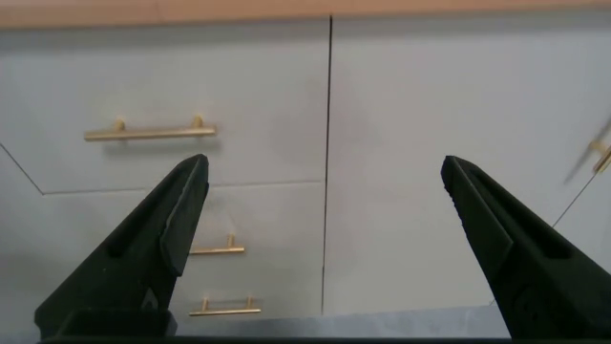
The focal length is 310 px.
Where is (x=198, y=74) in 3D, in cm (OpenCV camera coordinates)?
(-10.5, -9.7, 30.5)

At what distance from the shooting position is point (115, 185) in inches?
16.11

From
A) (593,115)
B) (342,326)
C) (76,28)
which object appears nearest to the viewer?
(76,28)

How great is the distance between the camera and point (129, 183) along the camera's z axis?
0.41 metres

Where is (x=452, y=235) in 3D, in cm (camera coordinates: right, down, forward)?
(26.0, 11.1, 53.8)

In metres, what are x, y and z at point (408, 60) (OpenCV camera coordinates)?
(0.103, -0.110, 0.304)

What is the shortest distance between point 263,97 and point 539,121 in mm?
329

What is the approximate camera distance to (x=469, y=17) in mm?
275

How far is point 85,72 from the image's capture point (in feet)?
0.98

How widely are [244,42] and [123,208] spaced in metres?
0.31

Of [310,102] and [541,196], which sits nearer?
[310,102]

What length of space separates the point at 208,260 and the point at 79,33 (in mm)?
391

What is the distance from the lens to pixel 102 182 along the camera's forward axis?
0.40 meters

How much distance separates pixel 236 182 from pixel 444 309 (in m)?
0.70

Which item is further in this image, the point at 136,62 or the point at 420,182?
the point at 420,182

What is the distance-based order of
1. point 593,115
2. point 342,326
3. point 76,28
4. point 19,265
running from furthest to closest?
point 342,326, point 19,265, point 593,115, point 76,28

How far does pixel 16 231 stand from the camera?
473 millimetres

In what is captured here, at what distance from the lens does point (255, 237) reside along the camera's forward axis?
50.6cm

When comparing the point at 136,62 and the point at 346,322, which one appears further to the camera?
the point at 346,322

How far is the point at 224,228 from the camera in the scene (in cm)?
48.6

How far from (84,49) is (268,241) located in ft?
1.18

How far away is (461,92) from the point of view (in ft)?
1.09

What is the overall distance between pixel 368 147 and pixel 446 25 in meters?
0.16
